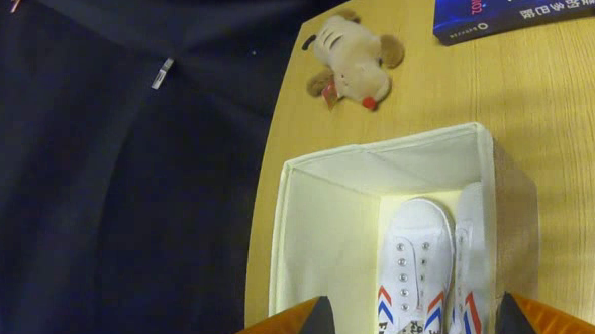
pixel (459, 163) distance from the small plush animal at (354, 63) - 29 centimetres
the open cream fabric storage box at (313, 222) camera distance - 33 centimetres
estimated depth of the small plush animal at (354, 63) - 47 centimetres
